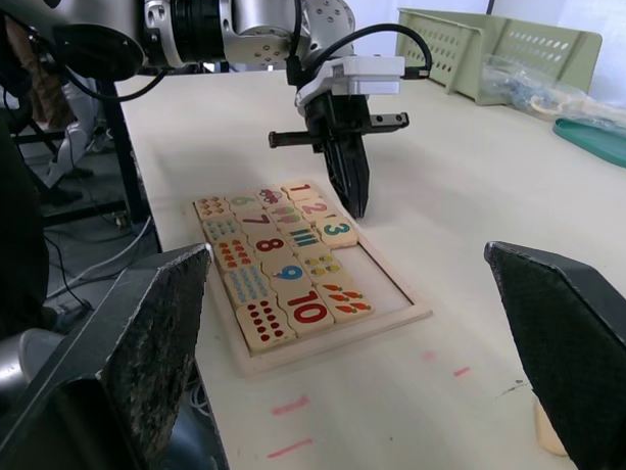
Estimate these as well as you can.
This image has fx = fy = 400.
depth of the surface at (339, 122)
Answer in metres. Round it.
0.32 m.
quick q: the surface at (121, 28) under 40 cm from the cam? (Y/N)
Y.
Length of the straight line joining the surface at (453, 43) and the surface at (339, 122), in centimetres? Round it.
49 cm.
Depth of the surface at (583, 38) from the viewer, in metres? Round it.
0.69 m.
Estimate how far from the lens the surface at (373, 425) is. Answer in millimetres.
197 mm.
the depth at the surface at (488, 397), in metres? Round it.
0.21 m.
